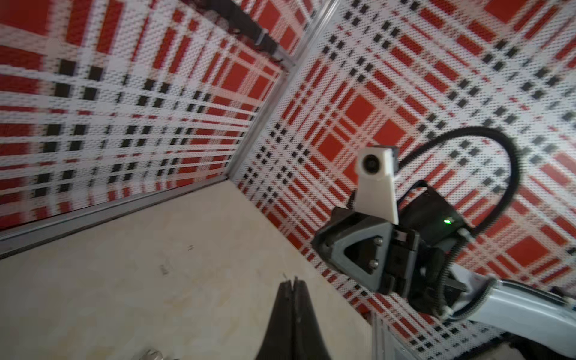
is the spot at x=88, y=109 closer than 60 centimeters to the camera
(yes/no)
Yes.
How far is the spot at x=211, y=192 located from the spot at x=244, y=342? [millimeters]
412 millimeters.
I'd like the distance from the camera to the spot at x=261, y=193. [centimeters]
82.1 centimeters.
